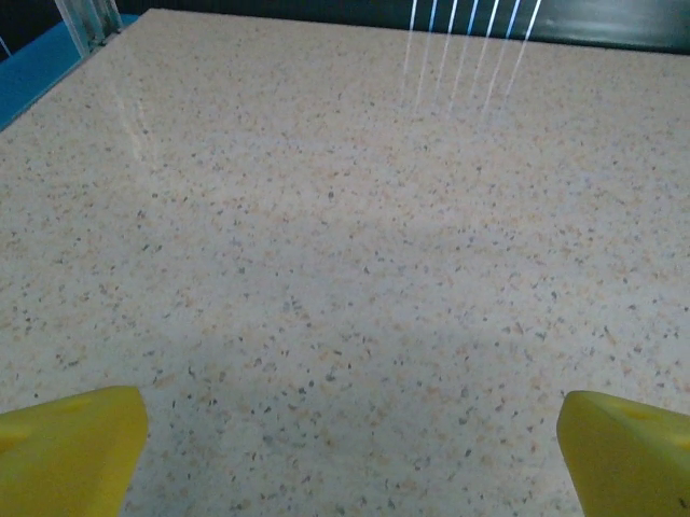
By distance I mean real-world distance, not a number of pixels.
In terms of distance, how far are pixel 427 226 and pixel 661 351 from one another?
0.387ft

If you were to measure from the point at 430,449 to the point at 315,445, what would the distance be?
42 millimetres

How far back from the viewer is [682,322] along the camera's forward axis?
0.623 feet

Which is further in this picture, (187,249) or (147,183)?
(147,183)

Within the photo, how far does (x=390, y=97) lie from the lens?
31.2cm

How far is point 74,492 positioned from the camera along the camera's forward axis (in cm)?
7.2

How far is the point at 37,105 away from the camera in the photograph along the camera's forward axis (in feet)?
0.957

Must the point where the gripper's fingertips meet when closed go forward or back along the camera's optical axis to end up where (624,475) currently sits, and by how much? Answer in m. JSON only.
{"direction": "back", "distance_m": 0.021}

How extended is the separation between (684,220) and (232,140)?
0.272 meters

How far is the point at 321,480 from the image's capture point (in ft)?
0.470

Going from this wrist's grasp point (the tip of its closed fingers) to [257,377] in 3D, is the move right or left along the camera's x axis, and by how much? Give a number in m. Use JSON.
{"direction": "left", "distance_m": 0.036}

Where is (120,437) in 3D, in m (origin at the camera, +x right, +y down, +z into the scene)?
(-0.046, 0.037, 0.085)

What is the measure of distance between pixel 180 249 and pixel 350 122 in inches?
5.80

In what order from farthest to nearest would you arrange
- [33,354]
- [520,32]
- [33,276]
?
[520,32] → [33,276] → [33,354]

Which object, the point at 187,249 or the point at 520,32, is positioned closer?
the point at 187,249

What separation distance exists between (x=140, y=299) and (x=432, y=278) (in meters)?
0.135

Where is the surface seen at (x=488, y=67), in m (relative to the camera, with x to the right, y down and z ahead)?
(0.121, -0.160, 0.350)

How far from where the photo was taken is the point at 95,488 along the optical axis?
77 mm

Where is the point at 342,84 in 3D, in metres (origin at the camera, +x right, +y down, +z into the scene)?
(-0.002, -0.133, 0.322)

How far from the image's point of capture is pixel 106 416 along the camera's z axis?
80 millimetres

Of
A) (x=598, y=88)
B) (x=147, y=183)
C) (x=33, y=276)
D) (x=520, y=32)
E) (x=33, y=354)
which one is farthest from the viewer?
(x=520, y=32)

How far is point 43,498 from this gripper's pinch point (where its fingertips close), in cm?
5.6

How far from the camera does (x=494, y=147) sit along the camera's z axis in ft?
0.901

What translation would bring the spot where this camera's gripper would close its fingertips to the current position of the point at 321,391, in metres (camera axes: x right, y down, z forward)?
(-0.010, 0.018, 0.071)

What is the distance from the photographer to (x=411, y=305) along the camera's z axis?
191 mm

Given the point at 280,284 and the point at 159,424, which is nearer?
the point at 159,424

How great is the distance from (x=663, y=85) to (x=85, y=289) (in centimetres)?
43.5
